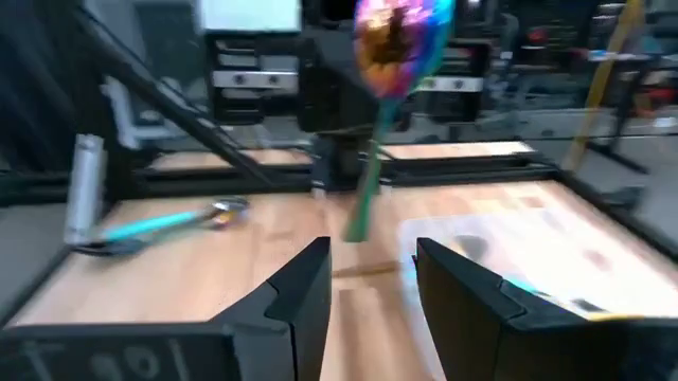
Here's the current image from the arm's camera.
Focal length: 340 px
Between the surface at (x=268, y=76) and the surface at (x=143, y=120), what's the distance? Answer in mm. -> 1773
Find how much deeper the surface at (x=90, y=265) is than the surface at (x=477, y=348) in this image. Answer in mm. -> 338
What's the distance to the surface at (x=610, y=71) from the camera position? Answer in mm. -> 2162
Can you tell how far the surface at (x=268, y=76) is from the camera? Answer in mm. -> 208
